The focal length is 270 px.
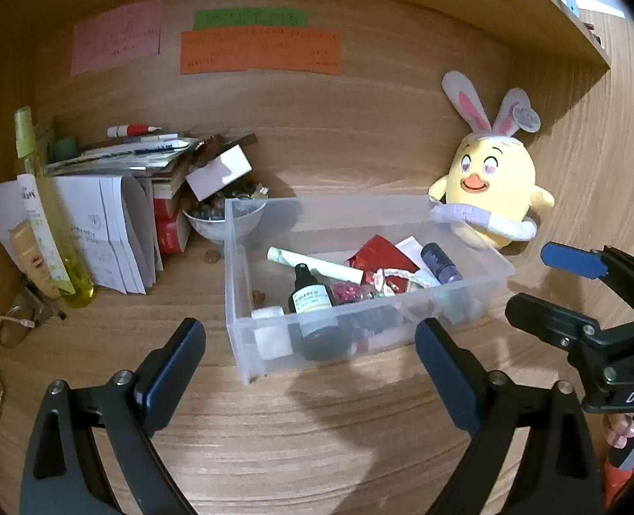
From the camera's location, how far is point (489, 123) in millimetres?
324

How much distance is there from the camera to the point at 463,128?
1.231 feet

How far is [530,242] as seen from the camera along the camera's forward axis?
1.155ft

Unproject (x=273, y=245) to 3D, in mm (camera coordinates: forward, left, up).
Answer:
(307, 50, 13)

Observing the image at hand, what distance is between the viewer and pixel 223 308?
25.0 centimetres

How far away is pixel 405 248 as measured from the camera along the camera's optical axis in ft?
1.119

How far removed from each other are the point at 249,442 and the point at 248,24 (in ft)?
1.389

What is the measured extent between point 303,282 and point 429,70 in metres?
0.357

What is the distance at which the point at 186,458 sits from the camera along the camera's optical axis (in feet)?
0.431

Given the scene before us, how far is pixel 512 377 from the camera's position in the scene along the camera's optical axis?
0.194 metres

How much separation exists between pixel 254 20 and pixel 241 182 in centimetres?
22.0

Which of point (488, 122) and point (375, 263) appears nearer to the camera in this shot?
point (375, 263)

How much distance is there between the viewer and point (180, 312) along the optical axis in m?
0.238

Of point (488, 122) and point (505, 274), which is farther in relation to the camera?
point (488, 122)

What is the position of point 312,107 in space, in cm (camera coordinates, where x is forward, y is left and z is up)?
(32.2, 0.5, 19.8)

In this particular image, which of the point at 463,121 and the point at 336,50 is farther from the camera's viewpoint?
the point at 463,121

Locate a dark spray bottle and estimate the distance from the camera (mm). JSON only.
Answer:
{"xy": [308, 297], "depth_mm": 210}

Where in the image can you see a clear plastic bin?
[239,244]

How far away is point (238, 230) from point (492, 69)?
0.485 m
